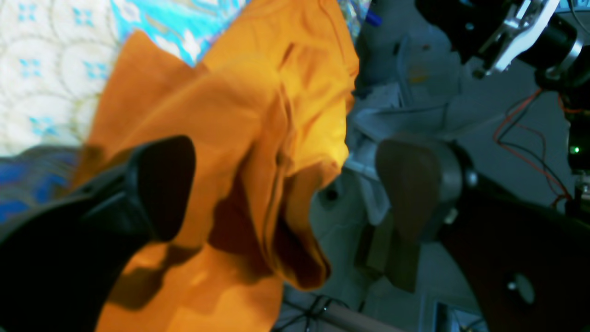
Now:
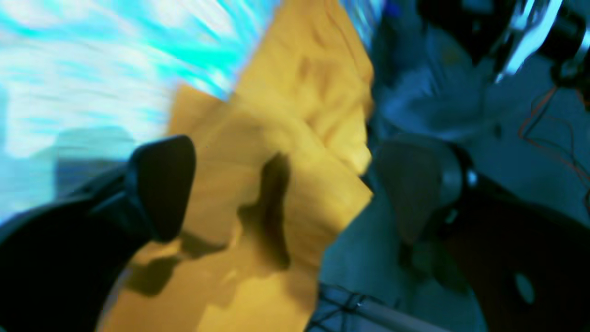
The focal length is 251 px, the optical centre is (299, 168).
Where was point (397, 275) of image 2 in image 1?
[352, 279]
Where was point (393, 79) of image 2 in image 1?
[365, 92]
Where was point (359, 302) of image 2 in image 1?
[325, 306]
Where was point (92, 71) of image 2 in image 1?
out of view
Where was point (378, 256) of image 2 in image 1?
[337, 260]
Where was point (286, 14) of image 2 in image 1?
out of view
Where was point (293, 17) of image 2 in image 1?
out of view
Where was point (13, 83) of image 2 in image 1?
out of view
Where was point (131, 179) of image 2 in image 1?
on the gripper
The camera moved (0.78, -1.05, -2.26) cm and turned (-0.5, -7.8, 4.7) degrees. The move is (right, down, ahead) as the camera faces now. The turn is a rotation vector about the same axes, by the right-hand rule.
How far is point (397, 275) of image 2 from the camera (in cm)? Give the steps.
Match in image 1: (352, 279)
Lens distortion: small
Corrected for the turn = (352, 279) rotated by (0.5, 7.8, -4.7) degrees = (398, 275)
Shift in x = 398 - 397 = 1 px, too small to triangulate
Estimated depth ≈ 214.3 cm
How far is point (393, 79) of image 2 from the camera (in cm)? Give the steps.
Match in image 1: (365, 92)
Lens distortion: small
Corrected for the turn = (365, 92) rotated by (0.5, 7.8, -4.7) degrees = (396, 79)
Shift in x = 396 - 393 = 3 px, too small to triangulate
Estimated depth ≈ 187.7 cm
